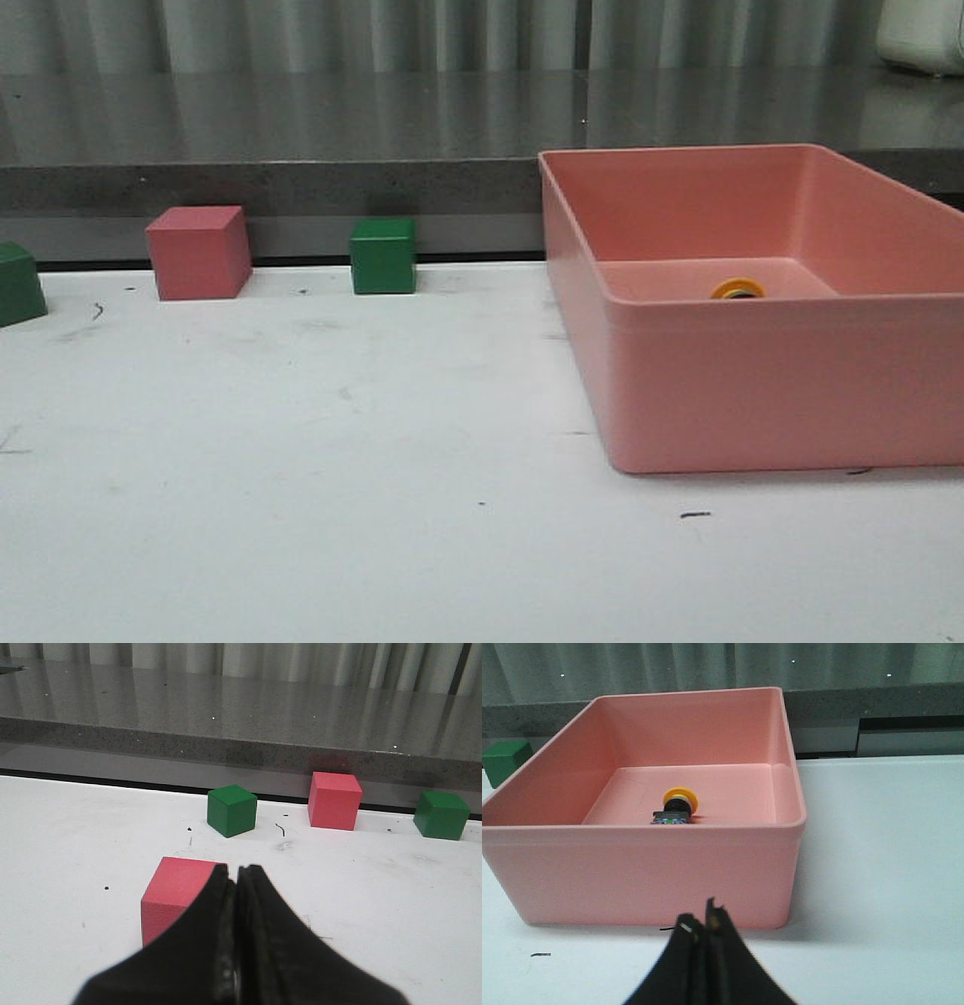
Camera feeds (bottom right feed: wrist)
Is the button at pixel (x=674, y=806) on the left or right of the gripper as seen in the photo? Easy: left.
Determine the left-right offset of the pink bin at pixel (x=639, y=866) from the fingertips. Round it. From here, 4 cm to the left.
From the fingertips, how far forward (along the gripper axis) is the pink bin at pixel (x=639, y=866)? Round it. 17 cm forward.
